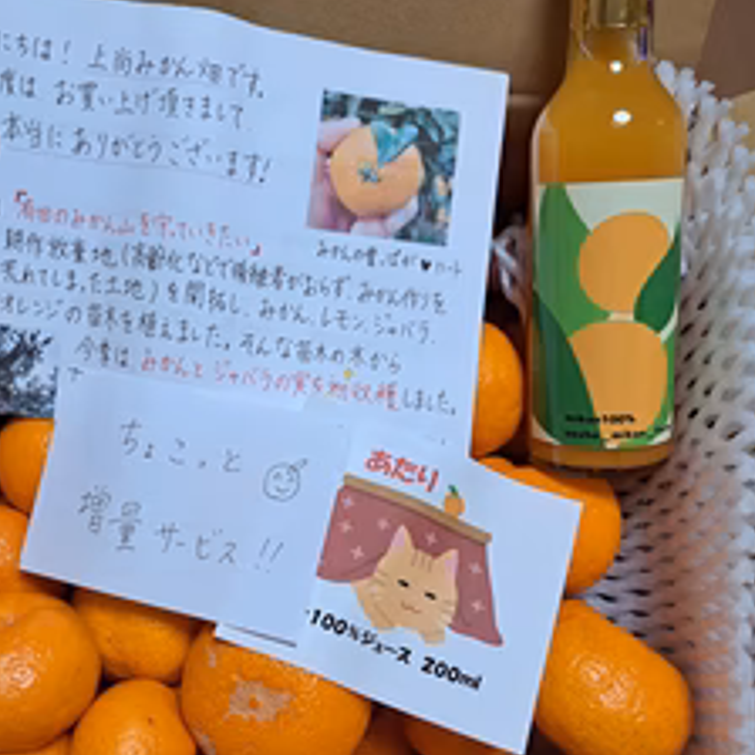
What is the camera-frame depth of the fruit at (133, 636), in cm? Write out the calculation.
Edges: (73, 603), (192, 635)
Actual span across the view: about 4.9 cm
Span in pixels = sqrt((192 - 73)^2 + (635 - 603)^2) = 123 px
Focal length: about 930 px
Depth = focal length * actual span / span in pixels = 930 * 4.9 / 123 = 37.0 cm
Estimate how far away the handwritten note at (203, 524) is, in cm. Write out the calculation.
Edges: (44, 463), (324, 537)
Actual span across the view: about 10.4 cm
Span in pixels = sqrt((324 - 44)^2 + (537 - 463)^2) = 290 px
Depth = focal length * actual span / span in pixels = 930 * 10.4 / 290 = 33.4 cm
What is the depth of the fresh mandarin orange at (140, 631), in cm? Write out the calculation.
Edges: (74, 606), (192, 638)
Actual span across the view: about 4.9 cm
Span in pixels = sqrt((192 - 74)^2 + (638 - 606)^2) = 122 px
Depth = focal length * actual span / span in pixels = 930 * 4.9 / 122 = 37.4 cm
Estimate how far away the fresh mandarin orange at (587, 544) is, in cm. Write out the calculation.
Edges: (489, 457), (577, 594)
Actual span across the view: about 6.7 cm
Span in pixels = sqrt((577 - 489)^2 + (594 - 457)^2) = 163 px
Depth = focal length * actual span / span in pixels = 930 * 6.7 / 163 = 38.2 cm
